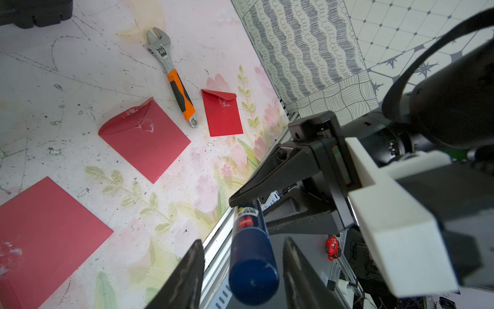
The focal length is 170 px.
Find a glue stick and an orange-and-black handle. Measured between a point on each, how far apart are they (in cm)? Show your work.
Glue stick: at (253, 267), depth ≈ 8.6 cm
Orange-and-black handle: at (173, 77), depth ≈ 35.8 cm
Difference in the image plane ≈ 24.5 cm
Depth difference = 35.8 - 8.6 = 27.2 cm
Straight-line distance = √(difference in the image plane² + depth difference²) = √(24.5² + 27.2²) = 36.6 cm
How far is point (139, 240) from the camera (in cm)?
28.3
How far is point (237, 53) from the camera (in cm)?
53.0
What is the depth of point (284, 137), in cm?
62.7
